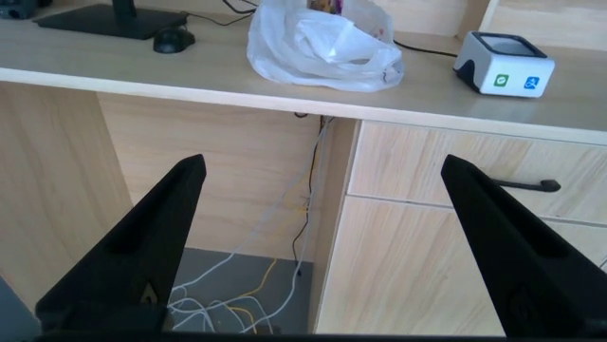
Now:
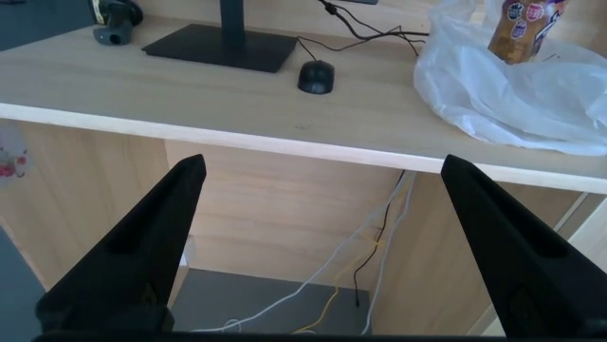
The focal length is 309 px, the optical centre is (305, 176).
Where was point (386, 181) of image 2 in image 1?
[306, 152]
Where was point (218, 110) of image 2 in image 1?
[62, 62]
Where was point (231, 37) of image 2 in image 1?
[123, 13]
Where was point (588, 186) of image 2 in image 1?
[346, 115]
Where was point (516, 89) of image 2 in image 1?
[285, 36]
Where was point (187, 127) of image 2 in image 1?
[22, 71]
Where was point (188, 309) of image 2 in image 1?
hidden
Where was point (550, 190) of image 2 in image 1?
[351, 128]
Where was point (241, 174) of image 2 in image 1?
[176, 147]
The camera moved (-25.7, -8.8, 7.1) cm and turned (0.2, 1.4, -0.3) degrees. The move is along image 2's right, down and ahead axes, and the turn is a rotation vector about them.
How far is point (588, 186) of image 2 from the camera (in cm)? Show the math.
Match in image 1: (346, 115)
Lens distortion: small
With the camera's turn undone = (346, 115) rotated by (-0.2, -1.4, 0.3) degrees = (339, 116)
Shift in x = 339 - 588 = -249 px
Pixels from centre = 339 - 305 = 34 px
Depth = (focal length * move right - pixels from centre * move ahead) / shift = (309 * (-25.7) - 34 * 7.1) / (-249) = (-7941.3 - 241.4) / (-249) = -8182.7 / (-249) = 32.9 cm
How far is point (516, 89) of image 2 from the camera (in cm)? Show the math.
Match in image 1: (285, 36)
Lens distortion: small
With the camera's turn undone = (285, 36) rotated by (-0.2, -1.4, 0.3) degrees = (278, 37)
Shift in x = 278 - 516 = -238 px
Pixels from centre = 278 - 305 = -27 px
Depth = (focal length * move right - pixels from centre * move ahead) / shift = (309 * (-25.7) - (-27) * 7.1) / (-238) = (-7941.3 - (-191.7)) / (-238) = -7749.6 / (-238) = 32.6 cm
